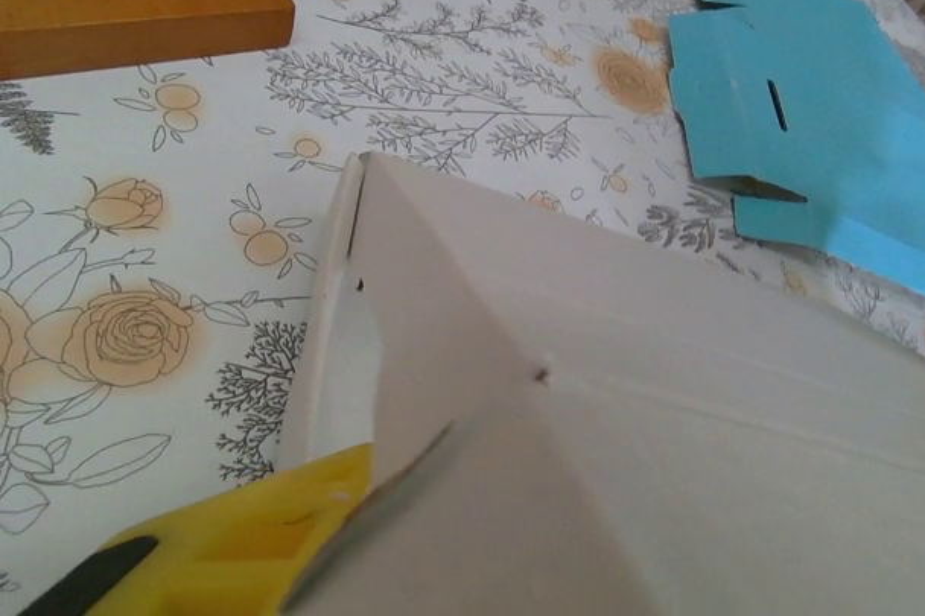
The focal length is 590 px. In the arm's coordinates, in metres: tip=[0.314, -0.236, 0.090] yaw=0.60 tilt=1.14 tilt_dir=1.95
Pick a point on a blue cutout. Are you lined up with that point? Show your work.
Blue cutout: pixel (807, 114)
Spot straight below the gripper: (378, 549)
Error right in the image ≈ 0.211 m
Error up in the image ≈ 0.229 m
Image right, in the arm's axes = (cos(yaw), sin(yaw)) = (cos(0.60), sin(0.60)) = (0.825, 0.565)
Image up, in the arm's axes = (-sin(yaw), cos(yaw)) = (-0.565, 0.825)
Move = error right × image right + error up × image up = 0.211 × (0.825, 0.565) + 0.229 × (-0.565, 0.825) = (0.045, 0.308) m
New position = tip + move = (0.314, -0.236) + (0.045, 0.308) = (0.359, 0.072) m
Length of the move = √(0.045² + 0.308²) = 0.311 m
Lined up (within 0.02 m)? 0.311 ≥ 0.02, so no
